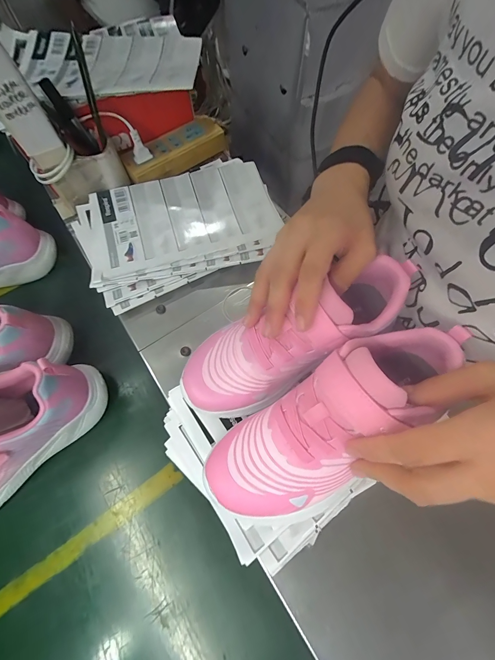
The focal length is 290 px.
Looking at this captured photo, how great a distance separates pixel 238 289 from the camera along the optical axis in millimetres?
373

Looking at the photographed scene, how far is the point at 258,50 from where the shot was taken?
29.49 inches

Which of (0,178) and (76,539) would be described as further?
(0,178)

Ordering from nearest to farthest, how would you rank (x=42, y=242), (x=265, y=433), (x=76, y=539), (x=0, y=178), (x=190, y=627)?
(x=265, y=433)
(x=190, y=627)
(x=76, y=539)
(x=42, y=242)
(x=0, y=178)

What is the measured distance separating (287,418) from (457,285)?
0.16 meters

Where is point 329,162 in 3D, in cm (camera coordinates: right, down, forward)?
(8.2, -16.7, 29.4)

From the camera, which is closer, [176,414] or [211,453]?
[211,453]

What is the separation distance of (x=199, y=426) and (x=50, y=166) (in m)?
0.36

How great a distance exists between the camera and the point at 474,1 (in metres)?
0.17

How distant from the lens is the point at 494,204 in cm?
17.8

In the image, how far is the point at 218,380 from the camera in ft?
0.85

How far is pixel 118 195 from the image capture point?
408mm

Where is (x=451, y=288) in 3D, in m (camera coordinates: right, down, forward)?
(0.155, -0.032, 0.223)

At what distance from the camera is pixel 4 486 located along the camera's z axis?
0.976 ft

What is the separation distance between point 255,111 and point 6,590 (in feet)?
3.50

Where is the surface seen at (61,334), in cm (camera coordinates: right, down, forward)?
(-22.3, 0.5, 35.3)

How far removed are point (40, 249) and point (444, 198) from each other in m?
0.46

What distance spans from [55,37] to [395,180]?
0.49 metres

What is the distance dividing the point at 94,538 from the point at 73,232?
38.1 cm

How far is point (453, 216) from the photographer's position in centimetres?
19.9

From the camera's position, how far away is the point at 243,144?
0.91 m

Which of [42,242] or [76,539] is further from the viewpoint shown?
[42,242]

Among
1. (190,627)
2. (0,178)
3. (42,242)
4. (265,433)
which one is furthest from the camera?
(0,178)
